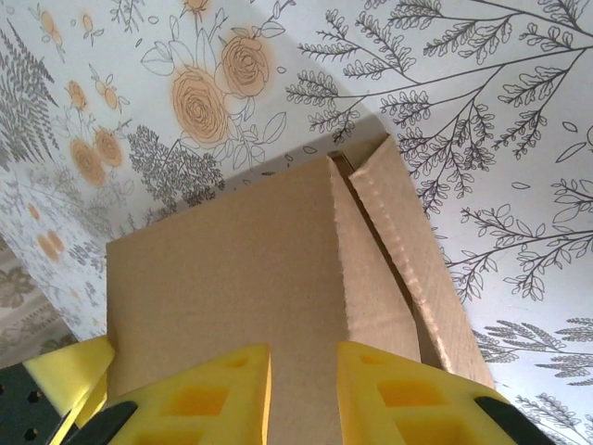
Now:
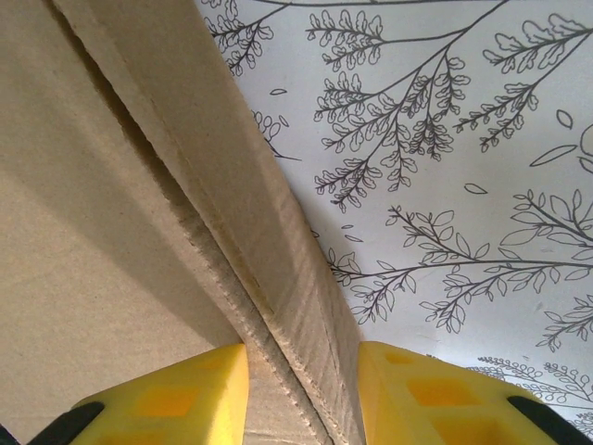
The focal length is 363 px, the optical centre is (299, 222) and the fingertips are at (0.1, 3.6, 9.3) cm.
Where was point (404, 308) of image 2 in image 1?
[492, 285]
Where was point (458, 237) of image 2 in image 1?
[518, 223]
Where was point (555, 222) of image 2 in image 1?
[590, 198]
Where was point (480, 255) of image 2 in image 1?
[540, 233]
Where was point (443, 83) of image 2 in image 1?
[476, 121]
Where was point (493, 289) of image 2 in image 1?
[559, 259]
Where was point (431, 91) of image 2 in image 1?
[469, 127]
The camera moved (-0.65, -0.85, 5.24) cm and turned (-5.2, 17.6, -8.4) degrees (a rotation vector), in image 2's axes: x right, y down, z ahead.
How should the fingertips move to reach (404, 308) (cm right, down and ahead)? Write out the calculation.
In image 1: (492, 285)
Lens distortion: small
With the camera's turn undone = (492, 285) rotated by (5.2, -17.6, 8.4) degrees = (357, 264)
Disparity in x = 357 - 404 = -47 px
Pixels from centre = 357 - 299 = 58 px
Depth = (focal length * move right - pixels from centre * move ahead) / disparity = (363 * (-0.65) - 58 * 5.24) / (-47) = (-235.95 - 303.92) / (-47) = -539.87 / (-47) = 11.5 cm
Right of the camera = (x - centre x) * depth / focal length = (404 - 299) * 11.5 / 363 = 3.3 cm
Down from the camera = (y - centre y) * depth / focal length = (308 - 222) * 11.5 / 363 = 2.7 cm
Offset = (right, down, depth) - fingertips = (3.3, 2.7, 11.5) - (0.1, 3.6, 9.3) = (3.2, -0.9, 2.2) cm
Would closing now pinch that exact spot? no
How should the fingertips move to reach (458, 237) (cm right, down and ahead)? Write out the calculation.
In image 1: (518, 223)
Lens distortion: small
With the camera's turn undone = (518, 223) rotated by (5.2, -17.6, 8.4) degrees = (387, 212)
Disparity in x = 387 - 458 = -71 px
Pixels from centre = 387 - 299 = 88 px
Depth = (focal length * move right - pixels from centre * move ahead) / disparity = (363 * (-0.65) - 88 * 5.24) / (-71) = (-235.95 - 461.12) / (-71) = -697.07 / (-71) = 9.8 cm
Right of the camera = (x - centre x) * depth / focal length = (458 - 299) * 9.8 / 363 = 4.3 cm
Down from the camera = (y - centre y) * depth / focal length = (237 - 222) * 9.8 / 363 = 0.4 cm
Offset = (right, down, depth) - fingertips = (4.3, 0.4, 9.8) - (0.1, 3.6, 9.3) = (4.2, -3.2, 0.5) cm
Would closing now pinch that exact spot? no
